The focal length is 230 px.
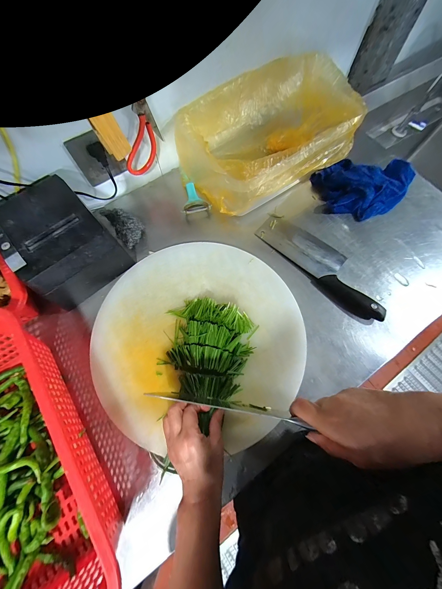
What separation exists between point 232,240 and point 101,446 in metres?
0.439

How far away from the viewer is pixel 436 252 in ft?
1.577

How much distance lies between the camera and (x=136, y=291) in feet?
1.420

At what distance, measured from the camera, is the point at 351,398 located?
0.758 feet

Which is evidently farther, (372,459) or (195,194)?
(195,194)

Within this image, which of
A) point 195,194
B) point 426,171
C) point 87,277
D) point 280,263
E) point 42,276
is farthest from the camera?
point 426,171

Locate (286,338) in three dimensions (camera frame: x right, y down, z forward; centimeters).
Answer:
(11.6, 7.9, 40.9)

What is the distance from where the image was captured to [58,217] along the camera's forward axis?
37.1 cm

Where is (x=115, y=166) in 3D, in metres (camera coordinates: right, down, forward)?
(-0.216, -0.262, 0.472)

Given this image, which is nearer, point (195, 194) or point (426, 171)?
point (195, 194)

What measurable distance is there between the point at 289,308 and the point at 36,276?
0.414m

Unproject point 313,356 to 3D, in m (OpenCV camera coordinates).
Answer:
(0.164, 0.110, 0.411)

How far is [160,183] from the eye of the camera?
583 mm

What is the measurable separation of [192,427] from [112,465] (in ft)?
0.541

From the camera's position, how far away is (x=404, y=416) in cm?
20.1

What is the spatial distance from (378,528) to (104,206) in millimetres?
640

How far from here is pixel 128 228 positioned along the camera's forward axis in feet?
1.497

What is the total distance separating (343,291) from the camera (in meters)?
0.438

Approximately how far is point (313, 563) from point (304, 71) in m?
0.765

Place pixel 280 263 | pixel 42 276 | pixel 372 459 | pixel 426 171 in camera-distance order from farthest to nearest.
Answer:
pixel 426 171 > pixel 280 263 > pixel 42 276 > pixel 372 459

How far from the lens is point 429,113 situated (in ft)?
2.249

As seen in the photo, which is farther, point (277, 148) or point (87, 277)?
point (277, 148)

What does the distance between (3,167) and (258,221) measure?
45.5cm
